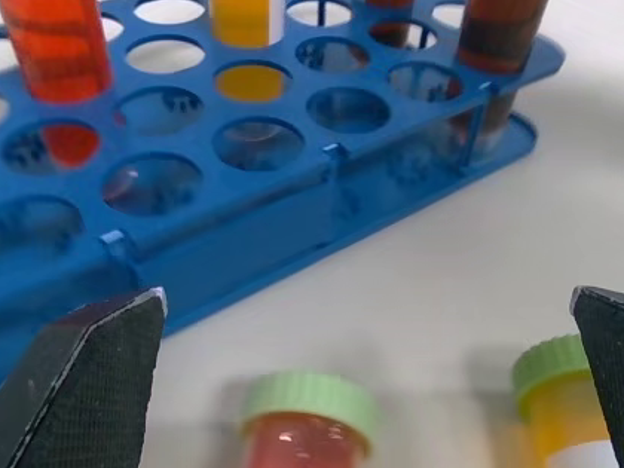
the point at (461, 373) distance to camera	0.171 meters
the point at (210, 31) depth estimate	0.230 meters
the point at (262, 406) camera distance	0.142 meters
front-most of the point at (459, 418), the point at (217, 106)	the point at (459, 418)
